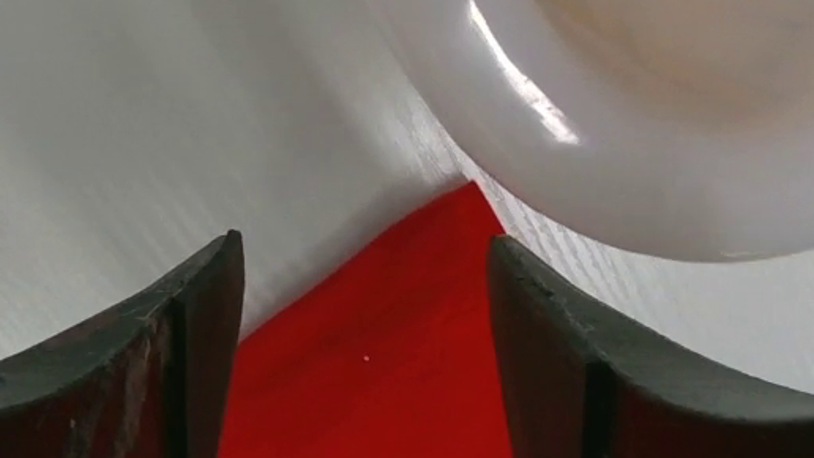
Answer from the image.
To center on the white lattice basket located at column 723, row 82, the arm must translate right.
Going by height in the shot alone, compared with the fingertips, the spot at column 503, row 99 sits higher.
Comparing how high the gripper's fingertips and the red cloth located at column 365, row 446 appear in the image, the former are higher.
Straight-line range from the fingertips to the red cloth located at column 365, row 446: 66 mm.
